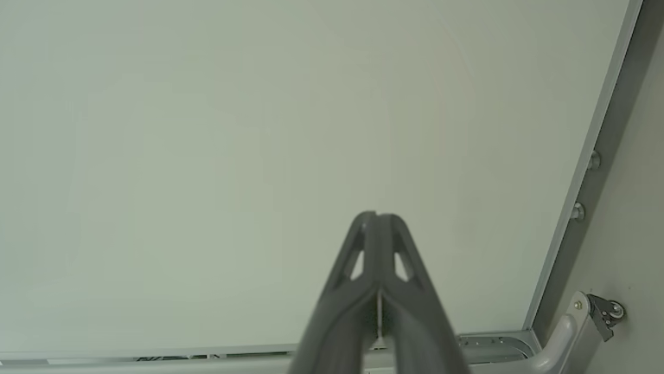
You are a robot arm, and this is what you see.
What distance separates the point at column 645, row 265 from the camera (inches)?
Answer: 24.7 in
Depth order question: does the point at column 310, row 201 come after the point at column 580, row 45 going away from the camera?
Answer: yes
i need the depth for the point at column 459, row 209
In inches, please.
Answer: 28.7 in
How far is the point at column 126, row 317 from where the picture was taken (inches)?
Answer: 33.4 in
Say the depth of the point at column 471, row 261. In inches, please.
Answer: 31.2 in
